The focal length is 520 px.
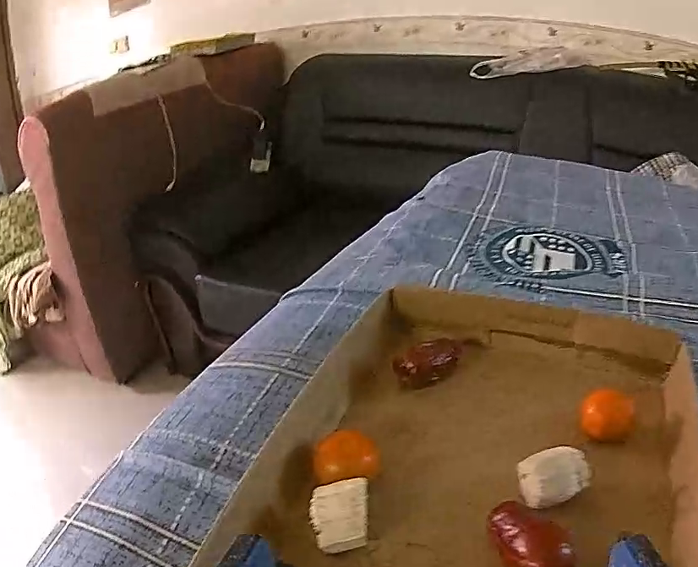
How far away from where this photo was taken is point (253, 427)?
0.294 meters

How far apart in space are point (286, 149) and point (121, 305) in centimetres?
71.5

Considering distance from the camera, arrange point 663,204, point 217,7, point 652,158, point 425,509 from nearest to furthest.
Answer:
point 425,509 < point 663,204 < point 652,158 < point 217,7

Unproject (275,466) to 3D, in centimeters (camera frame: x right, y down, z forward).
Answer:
(-3.8, 8.8, 24.2)

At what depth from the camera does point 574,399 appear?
0.293 m

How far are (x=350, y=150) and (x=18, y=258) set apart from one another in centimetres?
125.4

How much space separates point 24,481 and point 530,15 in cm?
208.3

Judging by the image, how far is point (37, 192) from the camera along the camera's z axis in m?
1.266

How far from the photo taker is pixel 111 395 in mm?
1574

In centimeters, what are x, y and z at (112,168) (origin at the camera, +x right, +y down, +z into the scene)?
(-66.9, -34.9, 134.5)

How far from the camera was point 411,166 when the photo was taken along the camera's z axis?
1.513 meters

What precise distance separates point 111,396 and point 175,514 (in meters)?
1.514

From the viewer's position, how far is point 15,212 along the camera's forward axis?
167.3 cm

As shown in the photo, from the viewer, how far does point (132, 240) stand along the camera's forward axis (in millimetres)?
1463

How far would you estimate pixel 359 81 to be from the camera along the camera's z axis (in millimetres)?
1576

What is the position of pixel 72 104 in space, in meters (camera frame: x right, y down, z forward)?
(-0.748, -0.512, 1.200)

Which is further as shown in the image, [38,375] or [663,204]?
[38,375]

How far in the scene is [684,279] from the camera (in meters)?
0.413

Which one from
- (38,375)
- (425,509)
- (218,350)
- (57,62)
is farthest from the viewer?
(57,62)

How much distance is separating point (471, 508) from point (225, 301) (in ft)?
3.816

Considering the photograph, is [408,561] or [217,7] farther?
[217,7]

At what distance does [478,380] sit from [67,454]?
1.479 m
